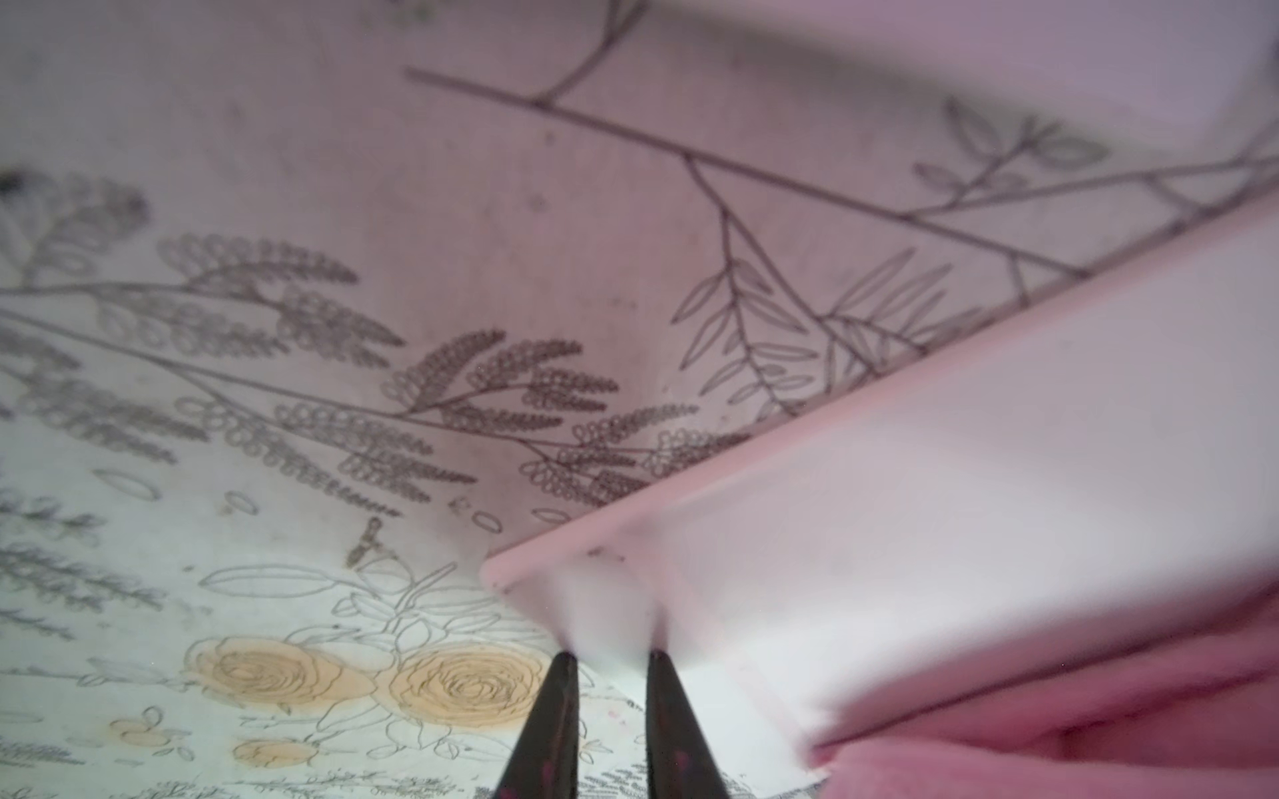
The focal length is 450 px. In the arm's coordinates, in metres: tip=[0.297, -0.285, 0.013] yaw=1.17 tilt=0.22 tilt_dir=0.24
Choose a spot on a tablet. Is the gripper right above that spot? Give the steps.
Tablet: pixel (968, 449)
Spot straight below the gripper: (624, 658)
Error right in the image ≈ 0.050 m
Error up in the image ≈ 0.054 m
Image right, in the arm's axes = (cos(yaw), sin(yaw)) = (cos(1.17), sin(1.17)) = (0.390, 0.921)
Image up, in the arm's axes = (-sin(yaw), cos(yaw)) = (-0.921, 0.390)
Move = error right × image right + error up × image up = 0.050 × (0.390, 0.921) + 0.054 × (-0.921, 0.390) = (-0.030, 0.067) m
Goal = tip + move = (0.297, -0.285) + (-0.030, 0.067) = (0.267, -0.218) m
Length of the move = √((-0.030)² + 0.067²) = 0.073 m
Lined up (within 0.02 m)? 0.073 ≥ 0.02, so no
